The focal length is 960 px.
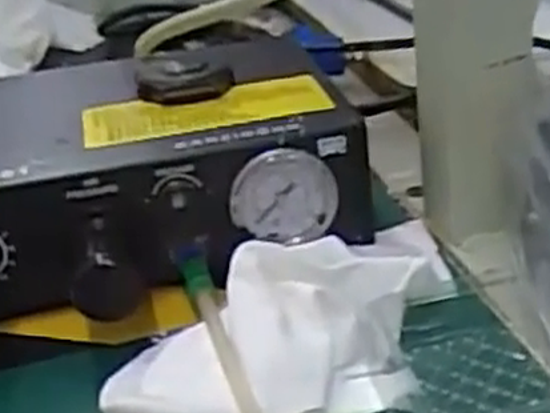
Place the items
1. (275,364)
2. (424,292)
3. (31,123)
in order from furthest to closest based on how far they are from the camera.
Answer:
(31,123) → (424,292) → (275,364)

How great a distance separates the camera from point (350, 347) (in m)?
0.346

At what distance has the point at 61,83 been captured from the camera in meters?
0.518

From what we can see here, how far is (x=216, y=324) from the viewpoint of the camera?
0.358 m

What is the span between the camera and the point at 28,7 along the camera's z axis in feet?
2.278

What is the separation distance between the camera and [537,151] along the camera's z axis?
385mm

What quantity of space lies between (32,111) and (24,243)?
15.7 centimetres

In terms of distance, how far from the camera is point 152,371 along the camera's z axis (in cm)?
35.7

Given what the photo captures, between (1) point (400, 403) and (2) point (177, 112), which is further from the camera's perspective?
(2) point (177, 112)

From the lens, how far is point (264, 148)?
15.67 inches

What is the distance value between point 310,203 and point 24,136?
0.690 feet

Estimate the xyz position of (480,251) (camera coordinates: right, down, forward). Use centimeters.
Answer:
(8.9, 1.9, 40.8)

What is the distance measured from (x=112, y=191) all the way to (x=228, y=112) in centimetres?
7.0

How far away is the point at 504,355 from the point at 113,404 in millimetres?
138

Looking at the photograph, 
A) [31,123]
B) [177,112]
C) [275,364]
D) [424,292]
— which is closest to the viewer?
[275,364]

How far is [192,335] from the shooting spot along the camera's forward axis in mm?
363

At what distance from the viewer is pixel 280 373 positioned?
12.54 inches

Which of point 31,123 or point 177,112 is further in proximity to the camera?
point 31,123

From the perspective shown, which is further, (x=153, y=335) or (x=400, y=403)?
(x=153, y=335)

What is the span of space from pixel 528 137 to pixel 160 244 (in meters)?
0.155

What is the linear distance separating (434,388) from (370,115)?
0.794 feet

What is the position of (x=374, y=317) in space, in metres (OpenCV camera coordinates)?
(0.037, 0.041, 0.351)

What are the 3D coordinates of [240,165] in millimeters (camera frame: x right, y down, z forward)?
(-14, -16, 399)
